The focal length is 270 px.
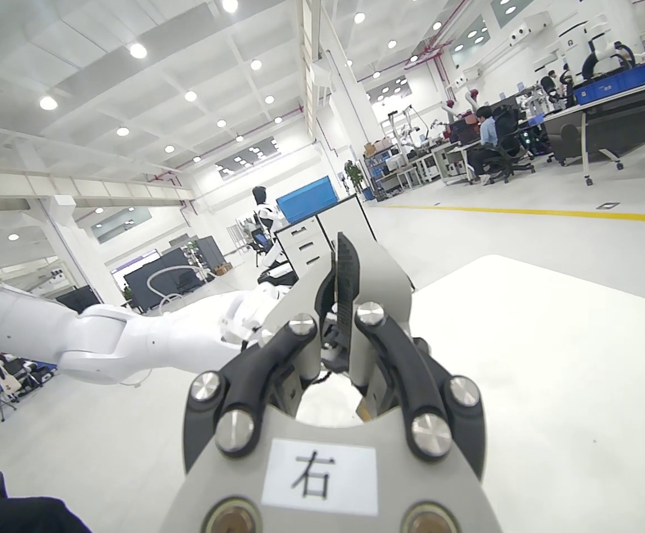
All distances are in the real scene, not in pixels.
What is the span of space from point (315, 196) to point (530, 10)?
6716 mm

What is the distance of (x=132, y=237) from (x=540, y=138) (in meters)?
8.776

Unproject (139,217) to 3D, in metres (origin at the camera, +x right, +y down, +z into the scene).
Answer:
(-4.622, -1.243, 6.572)

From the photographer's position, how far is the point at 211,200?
707.0 centimetres

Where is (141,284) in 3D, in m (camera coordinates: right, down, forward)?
(-4.284, 0.412, 6.253)

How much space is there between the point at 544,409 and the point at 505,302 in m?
0.218

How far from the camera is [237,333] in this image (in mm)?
388

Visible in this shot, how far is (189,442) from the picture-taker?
0.069 metres

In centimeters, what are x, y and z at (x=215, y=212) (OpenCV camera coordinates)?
(-284.3, -148.0, 712.7)

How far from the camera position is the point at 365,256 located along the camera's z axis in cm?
11.5

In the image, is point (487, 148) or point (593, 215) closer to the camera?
point (593, 215)

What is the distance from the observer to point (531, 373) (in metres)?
0.333

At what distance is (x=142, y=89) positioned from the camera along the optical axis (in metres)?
4.267

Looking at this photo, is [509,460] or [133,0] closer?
[509,460]

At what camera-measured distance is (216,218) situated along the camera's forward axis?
7.146 metres

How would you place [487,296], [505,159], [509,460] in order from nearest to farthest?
[509,460], [487,296], [505,159]

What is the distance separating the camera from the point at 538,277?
0.479m

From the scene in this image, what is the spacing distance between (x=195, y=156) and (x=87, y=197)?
2635 mm

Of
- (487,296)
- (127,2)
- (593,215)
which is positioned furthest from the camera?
(127,2)

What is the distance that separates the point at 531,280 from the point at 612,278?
152.2cm

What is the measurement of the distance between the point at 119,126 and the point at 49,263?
329.7cm

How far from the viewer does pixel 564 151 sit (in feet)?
10.874

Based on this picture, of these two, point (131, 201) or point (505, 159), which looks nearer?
point (505, 159)
